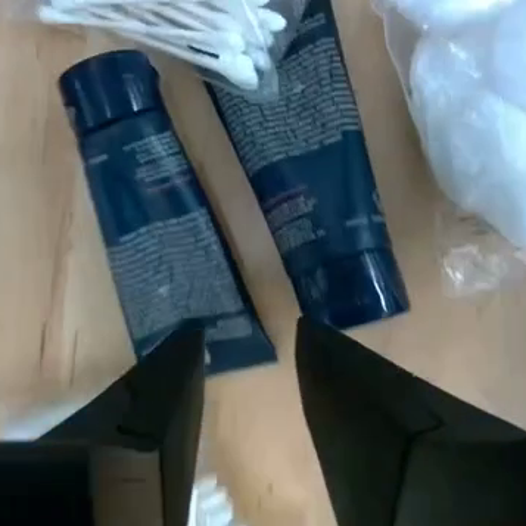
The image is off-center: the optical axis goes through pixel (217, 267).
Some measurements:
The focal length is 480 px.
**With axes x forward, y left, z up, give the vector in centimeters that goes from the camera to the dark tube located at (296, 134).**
(13.1, -2.2, 3.5)

